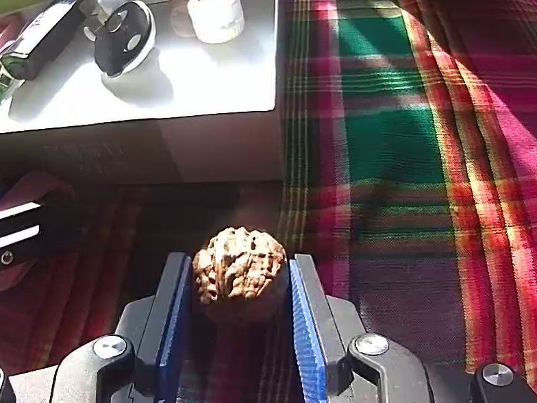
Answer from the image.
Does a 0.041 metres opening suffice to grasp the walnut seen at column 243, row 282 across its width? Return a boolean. true
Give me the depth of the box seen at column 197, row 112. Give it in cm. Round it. 13 centimetres
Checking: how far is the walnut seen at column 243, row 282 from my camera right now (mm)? 106 millimetres
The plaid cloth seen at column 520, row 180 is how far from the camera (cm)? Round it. 13 centimetres
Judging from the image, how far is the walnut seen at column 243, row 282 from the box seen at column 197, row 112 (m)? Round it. 0.05 metres
